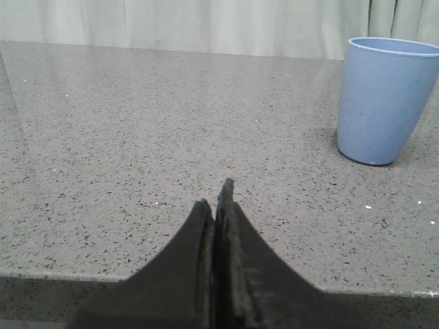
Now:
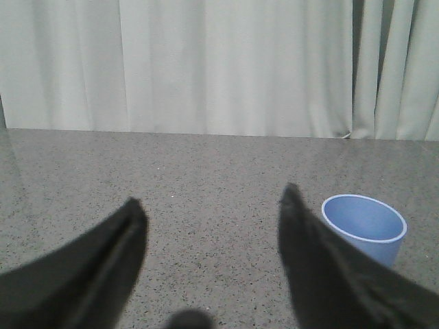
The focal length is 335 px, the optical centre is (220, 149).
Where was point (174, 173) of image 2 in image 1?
[176, 75]
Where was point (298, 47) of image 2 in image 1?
out of view
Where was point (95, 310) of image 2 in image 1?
on the gripper
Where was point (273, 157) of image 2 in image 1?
[282, 70]
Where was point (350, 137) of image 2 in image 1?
hidden
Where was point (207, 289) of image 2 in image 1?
[214, 148]
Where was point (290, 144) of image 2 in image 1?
[300, 63]
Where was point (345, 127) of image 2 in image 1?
hidden
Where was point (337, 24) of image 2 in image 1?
out of view
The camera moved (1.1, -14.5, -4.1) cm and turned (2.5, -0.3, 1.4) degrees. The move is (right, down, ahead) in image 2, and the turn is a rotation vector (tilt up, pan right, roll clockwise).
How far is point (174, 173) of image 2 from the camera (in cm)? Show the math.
In image 1: (176, 75)
Lens distortion: small
With the camera's turn undone = (176, 75) rotated by (-2.5, 0.3, -1.4) degrees = (177, 91)
Parallax in y = 91 − 173 = -82 px
Pixels from centre = 91 − 149 = -58 px
Depth = (focal length × move down − pixels from centre × move ahead) ÷ parallax = (335 × (-14.5) − (-58) × (-4.1)) ÷ (-82) = (-4857.5 − 237.8) ÷ (-82) = -5095.3 ÷ (-82) = 62.1 cm
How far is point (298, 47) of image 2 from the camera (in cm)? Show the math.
In image 1: out of view, so can't triangulate
Depth ≈ 72.6 cm
